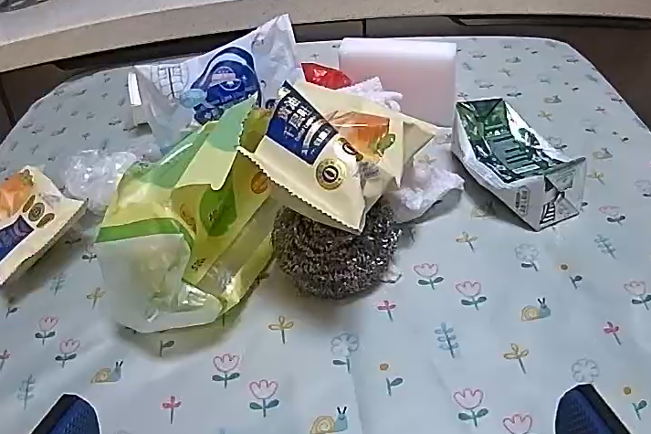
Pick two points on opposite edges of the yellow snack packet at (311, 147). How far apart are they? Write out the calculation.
Real size ≈ 8.8 cm
Opposite edges: (248, 122), (396, 181)
Apparent size = √((396 - 248)² + (181 - 122)²) = 159 px
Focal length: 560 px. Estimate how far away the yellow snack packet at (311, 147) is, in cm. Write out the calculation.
Distance from the camera = focal length · real size / apparent size = 560 · 8.8 / 159 = 31.0 cm
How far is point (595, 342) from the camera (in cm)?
29.1
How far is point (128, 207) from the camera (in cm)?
30.0
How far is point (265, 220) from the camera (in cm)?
36.8
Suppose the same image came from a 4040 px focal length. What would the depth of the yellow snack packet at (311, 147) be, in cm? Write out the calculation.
Distance from the camera = focal length · real size / apparent size = 4040 · 8.8 / 159 = 223.6 cm
